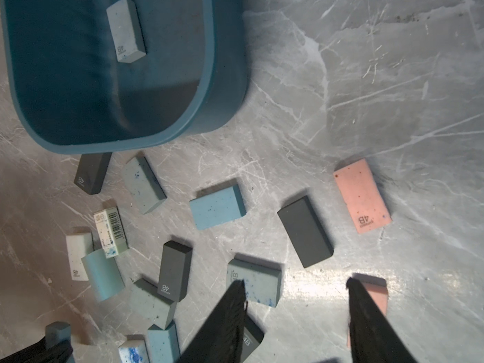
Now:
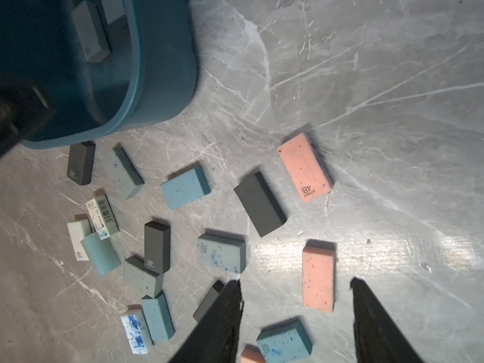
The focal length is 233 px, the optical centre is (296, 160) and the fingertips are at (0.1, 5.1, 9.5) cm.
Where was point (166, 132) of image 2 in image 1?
[201, 144]
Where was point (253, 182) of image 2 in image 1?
[302, 207]
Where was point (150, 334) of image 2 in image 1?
out of view
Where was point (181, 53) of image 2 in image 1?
[238, 63]
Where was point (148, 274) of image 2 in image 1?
[160, 302]
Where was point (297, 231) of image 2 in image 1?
[344, 263]
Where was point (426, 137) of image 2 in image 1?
out of view
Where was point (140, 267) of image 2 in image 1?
[151, 292]
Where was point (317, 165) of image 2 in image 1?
[377, 195]
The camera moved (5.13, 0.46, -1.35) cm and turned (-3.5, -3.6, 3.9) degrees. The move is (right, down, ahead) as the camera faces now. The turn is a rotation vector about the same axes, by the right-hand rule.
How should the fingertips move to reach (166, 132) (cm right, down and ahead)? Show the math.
Same point in image 1: (201, 144)
Lens distortion: small
Corrected for the turn = (201, 144) rotated by (3.5, 3.6, -3.9) degrees = (216, 136)
Disparity in x = 216 - 166 = 50 px
Pixels from centre = 216 - 296 = -80 px
Depth = (focal length * move right - pixels from centre * move ahead) / disparity = (233 * 5.13 - (-80) * (-1.35)) / 50 = (1195.29 - 108) / 50 = 1087.29 / 50 = 21.7 cm
Right of the camera = (x - centre x) * depth / focal length = (166 - 296) * 21.7 / 233 = -12.1 cm
Down from the camera = (y - centre y) * depth / focal length = (132 - 160) * 21.7 / 233 = -2.6 cm
Offset = (right, down, depth) - fingertips = (-12.1, -2.6, 21.7) - (0.1, 5.1, 9.5) = (-12.2, -7.7, 12.2) cm
Between the fingers? no
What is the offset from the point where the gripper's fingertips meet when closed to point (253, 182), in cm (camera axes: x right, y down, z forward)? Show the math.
Same point in image 1: (302, 207)
Lens distortion: small
Corrected for the turn = (302, 207) rotated by (3.5, 3.6, -3.9) degrees = (319, 192)
Disparity in x = 319 - 253 = 66 px
Pixels from centre = 319 - 296 = 23 px
Depth = (focal length * move right - pixels from centre * move ahead) / disparity = (233 * 5.13 - 23 * (-1.35)) / 66 = (1195.29 - (-31.05)) / 66 = 1226.34 / 66 = 18.6 cm
Right of the camera: about -3.4 cm
Down from the camera: about 1.6 cm
Offset = (right, down, depth) - fingertips = (-3.4, 1.6, 18.6) - (0.1, 5.1, 9.5) = (-3.5, -3.5, 9.1) cm
Between the fingers? no
